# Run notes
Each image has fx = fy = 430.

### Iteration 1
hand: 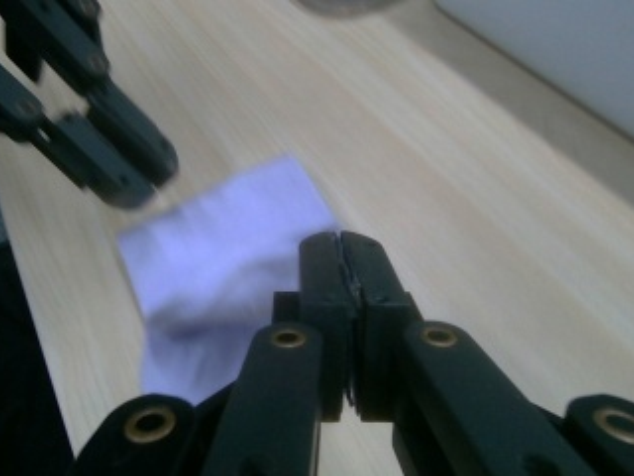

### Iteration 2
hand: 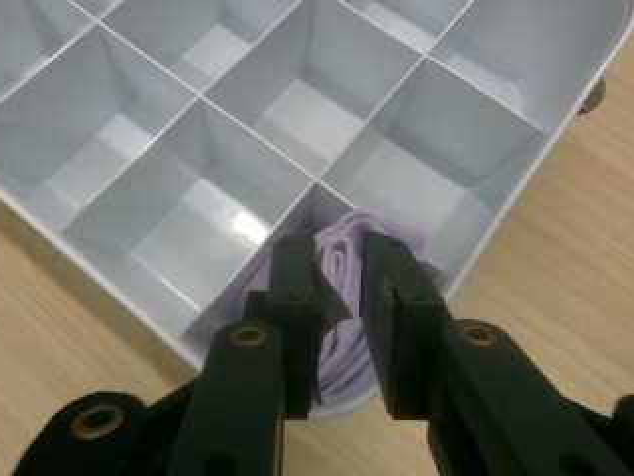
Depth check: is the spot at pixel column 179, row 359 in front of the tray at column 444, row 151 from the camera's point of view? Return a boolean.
True
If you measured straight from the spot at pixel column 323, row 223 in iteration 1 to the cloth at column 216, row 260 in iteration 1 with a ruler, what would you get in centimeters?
5.1
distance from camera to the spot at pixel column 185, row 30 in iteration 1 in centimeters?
27.5
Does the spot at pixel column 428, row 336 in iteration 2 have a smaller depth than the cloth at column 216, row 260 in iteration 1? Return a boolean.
True
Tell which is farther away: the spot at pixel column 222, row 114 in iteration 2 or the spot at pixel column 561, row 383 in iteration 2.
spot at pixel column 561, row 383 in iteration 2
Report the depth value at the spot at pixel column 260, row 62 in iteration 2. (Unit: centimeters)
20.2
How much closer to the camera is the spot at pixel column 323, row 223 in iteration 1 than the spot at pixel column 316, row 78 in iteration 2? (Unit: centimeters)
5.0
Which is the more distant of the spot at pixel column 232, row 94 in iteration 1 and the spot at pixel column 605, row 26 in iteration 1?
spot at pixel column 232, row 94 in iteration 1
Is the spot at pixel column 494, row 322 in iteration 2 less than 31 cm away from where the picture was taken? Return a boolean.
True
